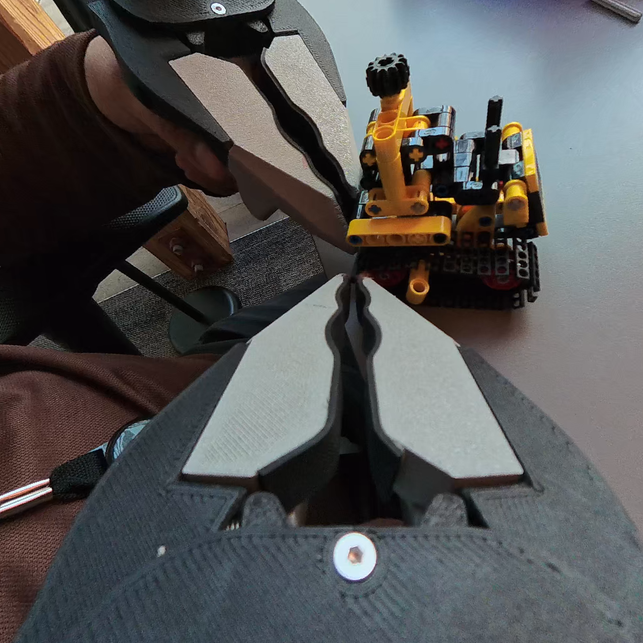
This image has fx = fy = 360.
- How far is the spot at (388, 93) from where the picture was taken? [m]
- 0.102 m
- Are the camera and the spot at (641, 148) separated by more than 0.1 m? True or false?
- true
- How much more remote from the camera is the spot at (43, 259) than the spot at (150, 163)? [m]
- 0.093 m
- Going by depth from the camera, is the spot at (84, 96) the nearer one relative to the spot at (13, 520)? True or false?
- false
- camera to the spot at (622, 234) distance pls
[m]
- 0.140 m
